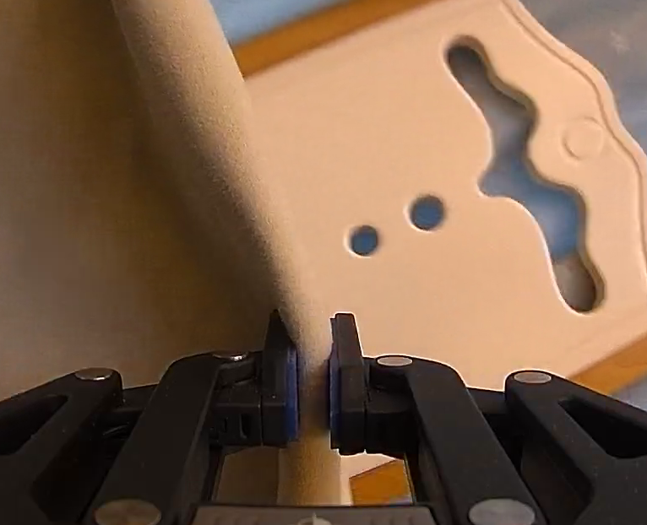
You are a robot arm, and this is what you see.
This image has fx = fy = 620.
[request] I'd like the distance from the camera to pixel (65, 468).
[reply] Pixel (65, 468) lies at roughly 7.0 centimetres from the camera.
[request] What is the depth value of pixel (154, 29)?
[reply] Seen from the camera, pixel (154, 29) lies at a depth of 11.8 centimetres.
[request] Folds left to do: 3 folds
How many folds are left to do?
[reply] 3 folds
[request] how far away is pixel (513, 192) from the camera in this shot
[reply] Along the camera's viewing axis, pixel (513, 192) is 43.1 centimetres out.
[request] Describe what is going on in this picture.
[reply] A two-fingered gripper is closed around a fold of soft tan material. Behind it lies a pale, flat panel with cutouts and a scalloped edge, with some orange-brown and bluish-grey surfaces showing around it.
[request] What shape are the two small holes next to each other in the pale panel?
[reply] The two small holes are round.
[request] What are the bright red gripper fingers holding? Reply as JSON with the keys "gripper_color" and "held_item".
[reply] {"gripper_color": "black, not bright red", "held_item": "a fold of tan, cloth-like material"}
[request] distance camera the spot at (458, 318)
[reply] The spot at (458, 318) sits 40.8 centimetres from the camera.
